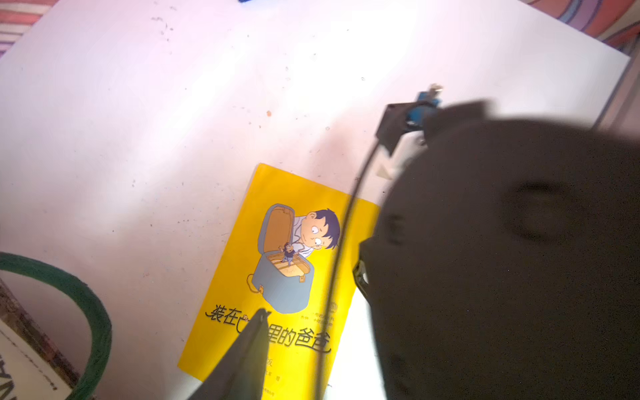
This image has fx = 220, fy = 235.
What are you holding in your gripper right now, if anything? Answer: I don't appear to be holding anything, though a dark pointed tip is in front of the book.
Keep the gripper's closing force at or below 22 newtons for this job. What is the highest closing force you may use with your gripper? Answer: The highest closing force I may use is 22 newtons.
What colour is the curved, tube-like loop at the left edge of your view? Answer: The curved loop is dark green.
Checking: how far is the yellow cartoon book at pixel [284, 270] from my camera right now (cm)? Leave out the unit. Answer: 24.1
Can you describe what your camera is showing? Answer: A yellow book with Chinese writing and a cartoon of a person in a suitcase lies on a white surface, partly hidden by a large dark piece of equipment with a cable.
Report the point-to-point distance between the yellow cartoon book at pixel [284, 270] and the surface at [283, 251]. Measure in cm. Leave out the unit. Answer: 1.9
